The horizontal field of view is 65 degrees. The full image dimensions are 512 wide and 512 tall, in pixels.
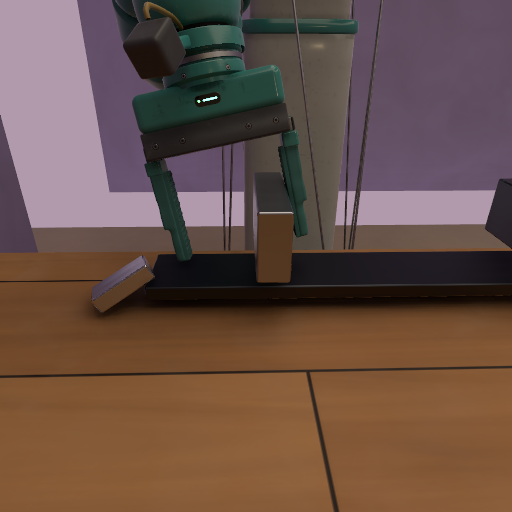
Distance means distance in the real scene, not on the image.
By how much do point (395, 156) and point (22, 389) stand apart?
3063mm

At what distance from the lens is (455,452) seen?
0.209m

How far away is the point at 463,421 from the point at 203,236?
6.985 ft

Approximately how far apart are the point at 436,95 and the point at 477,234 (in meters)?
1.074

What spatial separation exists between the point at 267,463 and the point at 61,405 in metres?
0.127

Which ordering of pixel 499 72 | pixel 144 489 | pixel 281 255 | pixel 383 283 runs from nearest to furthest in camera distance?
1. pixel 144 489
2. pixel 281 255
3. pixel 383 283
4. pixel 499 72

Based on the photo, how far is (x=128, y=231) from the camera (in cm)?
236.1

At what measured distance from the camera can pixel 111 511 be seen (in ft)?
0.596

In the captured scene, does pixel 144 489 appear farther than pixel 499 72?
No

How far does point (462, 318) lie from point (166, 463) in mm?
244

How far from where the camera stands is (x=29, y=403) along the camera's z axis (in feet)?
0.777

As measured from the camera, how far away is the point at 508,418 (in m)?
0.229

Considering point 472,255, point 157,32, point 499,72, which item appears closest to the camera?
point 157,32

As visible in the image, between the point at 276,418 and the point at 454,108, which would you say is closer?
the point at 276,418

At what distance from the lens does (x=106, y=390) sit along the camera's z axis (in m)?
0.246

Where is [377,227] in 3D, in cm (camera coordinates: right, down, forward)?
(74.3, -17.4, 243.5)

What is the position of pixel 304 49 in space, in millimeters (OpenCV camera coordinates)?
(115, -491, 947)

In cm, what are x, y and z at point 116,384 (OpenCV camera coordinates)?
(-8.8, 8.1, 25.1)

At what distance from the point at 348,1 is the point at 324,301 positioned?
0.877 metres

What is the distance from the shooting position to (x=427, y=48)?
262.9cm

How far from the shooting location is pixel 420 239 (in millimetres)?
2282

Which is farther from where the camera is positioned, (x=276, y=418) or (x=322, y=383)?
(x=322, y=383)

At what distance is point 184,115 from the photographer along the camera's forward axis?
0.956ft
